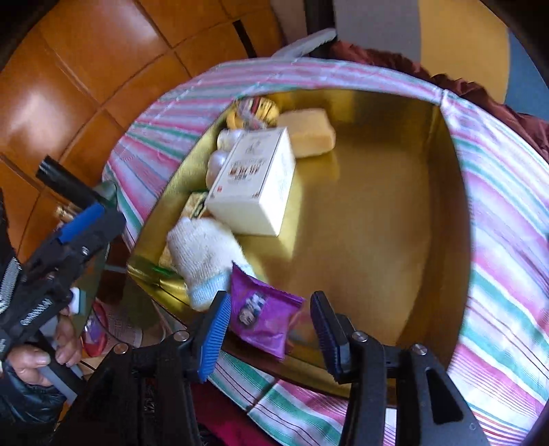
Give the pixel coordinates of the yellow sponge-like block.
(307, 137)
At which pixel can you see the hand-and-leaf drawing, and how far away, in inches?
I'd need a view that shows the hand-and-leaf drawing, and this one doesn't.
camera to the purple snack packet distance pls
Tell me briefly.
Maybe 4.8 in.
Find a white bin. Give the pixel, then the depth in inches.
I don't see a white bin.
Does the spot at pixel (263, 87) appear closer to the camera than the spot at pixel (151, 206) in this picture? Write 1 for yes and 0 for no.
0
